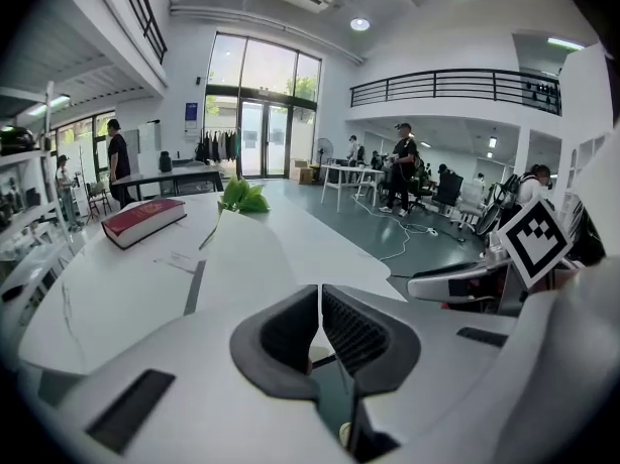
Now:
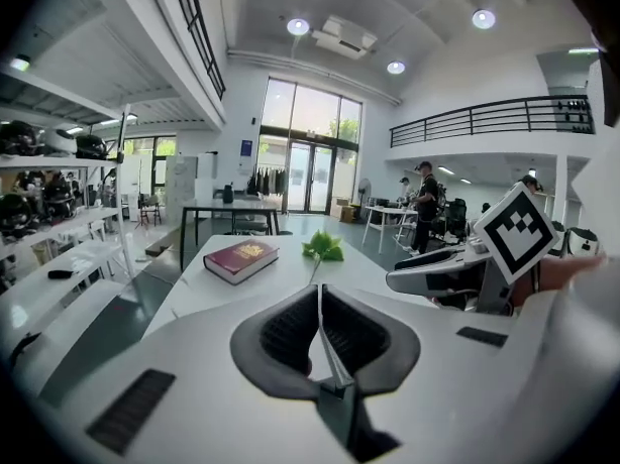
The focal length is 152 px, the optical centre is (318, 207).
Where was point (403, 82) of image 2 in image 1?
[367, 40]
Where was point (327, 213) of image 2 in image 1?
[286, 176]
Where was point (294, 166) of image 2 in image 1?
[246, 128]
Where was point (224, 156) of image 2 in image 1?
[167, 124]
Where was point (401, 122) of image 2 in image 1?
[362, 81]
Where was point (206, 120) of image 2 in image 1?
[145, 86]
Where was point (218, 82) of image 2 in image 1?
[158, 42]
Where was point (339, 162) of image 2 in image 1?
[297, 122]
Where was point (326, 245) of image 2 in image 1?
[242, 194]
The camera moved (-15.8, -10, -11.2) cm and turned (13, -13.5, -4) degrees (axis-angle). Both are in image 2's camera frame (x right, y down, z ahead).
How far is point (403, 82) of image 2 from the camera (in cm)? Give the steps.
In image 1: (367, 40)
Lens distortion: too large to triangulate
Depth ≈ 460.0 cm
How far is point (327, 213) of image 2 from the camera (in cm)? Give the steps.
In image 1: (286, 176)
Lens distortion: small
Corrected for the turn = (286, 176) rotated by (-13, 13.5, 4) degrees = (324, 210)
Disparity in x = 324 - 327 = -3 px, too small to triangulate
Depth ≈ 552.5 cm
